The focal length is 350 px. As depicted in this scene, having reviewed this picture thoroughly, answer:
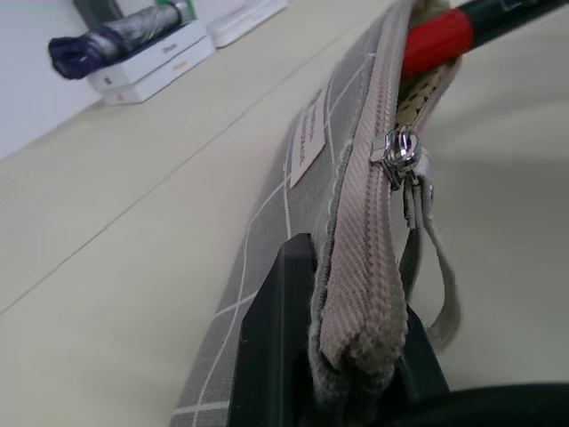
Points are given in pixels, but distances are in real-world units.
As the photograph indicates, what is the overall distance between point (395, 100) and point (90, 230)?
0.248 m

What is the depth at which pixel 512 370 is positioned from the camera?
0.347ft

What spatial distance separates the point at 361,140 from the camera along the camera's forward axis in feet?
0.281

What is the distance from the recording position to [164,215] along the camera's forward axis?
24.6 cm

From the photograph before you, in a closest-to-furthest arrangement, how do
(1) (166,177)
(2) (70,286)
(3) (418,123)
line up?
(3) (418,123)
(2) (70,286)
(1) (166,177)

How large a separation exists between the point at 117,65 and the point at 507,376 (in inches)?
20.33

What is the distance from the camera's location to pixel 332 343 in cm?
5.7

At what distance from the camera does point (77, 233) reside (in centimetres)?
26.7

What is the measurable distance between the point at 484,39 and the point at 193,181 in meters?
0.204

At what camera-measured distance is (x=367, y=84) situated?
11.1cm

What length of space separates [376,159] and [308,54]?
1.236 feet

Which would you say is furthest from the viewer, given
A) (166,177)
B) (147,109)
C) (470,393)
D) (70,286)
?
(147,109)

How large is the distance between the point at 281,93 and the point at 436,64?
0.229 metres

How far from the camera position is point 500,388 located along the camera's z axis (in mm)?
50

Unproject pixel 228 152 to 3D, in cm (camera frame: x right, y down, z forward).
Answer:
(-4.5, -5.1, 28.5)

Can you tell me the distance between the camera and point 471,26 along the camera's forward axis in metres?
0.127

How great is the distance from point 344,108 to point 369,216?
0.067m

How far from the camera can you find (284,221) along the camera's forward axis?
0.131m

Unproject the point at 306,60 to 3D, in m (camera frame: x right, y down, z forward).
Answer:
(0.025, -0.175, 0.395)

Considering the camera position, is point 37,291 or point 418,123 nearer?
point 418,123

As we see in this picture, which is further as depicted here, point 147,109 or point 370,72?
point 147,109

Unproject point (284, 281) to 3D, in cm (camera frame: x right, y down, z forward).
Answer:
(0.0, 1.3, 6.9)

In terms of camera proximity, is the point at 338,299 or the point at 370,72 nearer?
the point at 338,299
